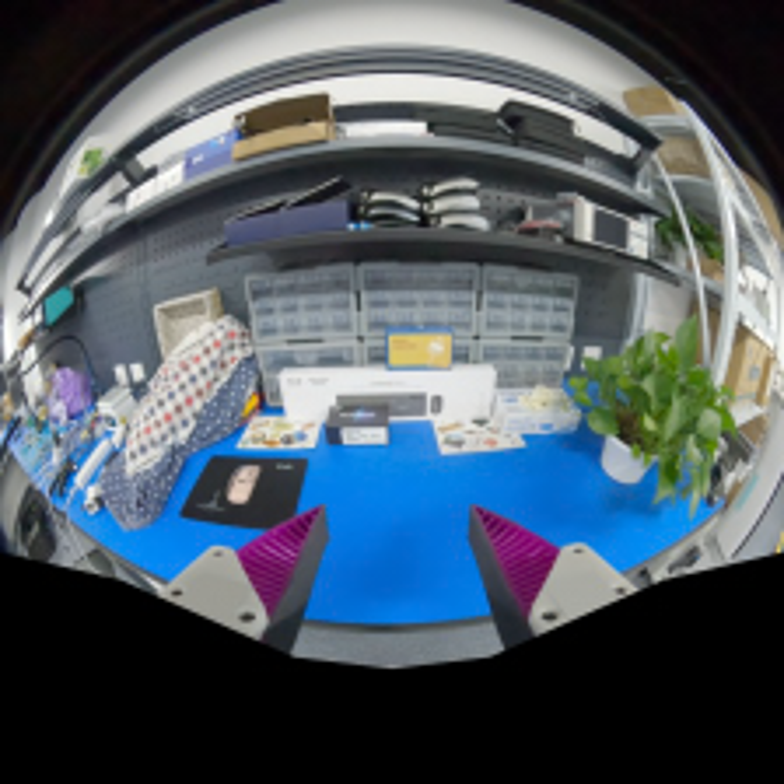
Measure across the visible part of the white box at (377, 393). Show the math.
True span: about 53.6 cm
Edges: (285, 395), (495, 391)
Apparent span = sqrt((495 - 285)^2 + (395 - 391)^2) = 210 px
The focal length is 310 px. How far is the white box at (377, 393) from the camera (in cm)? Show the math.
Depth = focal length * true span / apparent span = 310 * 53.6 / 210 = 79.1 cm
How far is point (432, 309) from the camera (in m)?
0.72
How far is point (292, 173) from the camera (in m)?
0.67
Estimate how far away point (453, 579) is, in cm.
39.3
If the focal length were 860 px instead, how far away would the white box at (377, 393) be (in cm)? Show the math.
Depth = focal length * true span / apparent span = 860 * 53.6 / 210 = 219.5 cm
